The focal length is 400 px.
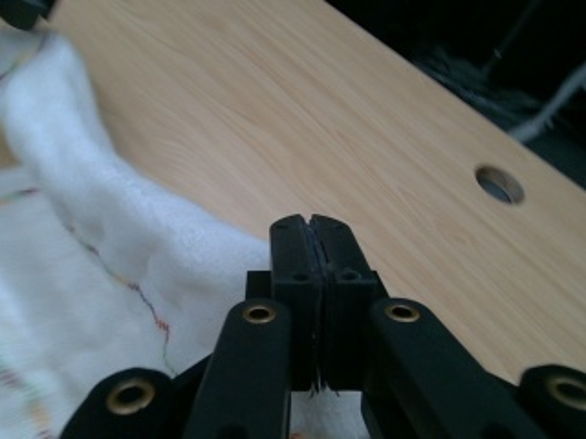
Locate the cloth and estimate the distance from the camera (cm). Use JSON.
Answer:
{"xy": [70, 275], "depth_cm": 21.5}

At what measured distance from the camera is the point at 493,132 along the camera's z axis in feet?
1.416

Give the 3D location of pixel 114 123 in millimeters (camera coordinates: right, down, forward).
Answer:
(-135, -73, 293)

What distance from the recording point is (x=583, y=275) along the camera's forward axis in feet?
1.085

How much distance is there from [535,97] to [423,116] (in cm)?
193.8

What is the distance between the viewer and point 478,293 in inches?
11.36

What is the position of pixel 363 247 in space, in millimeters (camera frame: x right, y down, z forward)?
(49, 20, 285)

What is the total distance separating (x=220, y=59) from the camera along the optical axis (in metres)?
0.383

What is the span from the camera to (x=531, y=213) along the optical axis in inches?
14.30

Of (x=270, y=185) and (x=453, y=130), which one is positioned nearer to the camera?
(x=270, y=185)

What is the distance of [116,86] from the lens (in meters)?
0.319

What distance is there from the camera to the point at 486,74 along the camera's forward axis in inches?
80.75

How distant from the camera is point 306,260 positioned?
0.085 metres

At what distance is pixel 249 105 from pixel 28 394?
0.265 meters

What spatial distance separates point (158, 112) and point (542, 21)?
2.071 m

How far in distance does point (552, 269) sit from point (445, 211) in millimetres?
93

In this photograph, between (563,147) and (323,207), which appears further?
(563,147)

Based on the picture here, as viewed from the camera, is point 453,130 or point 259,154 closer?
point 259,154
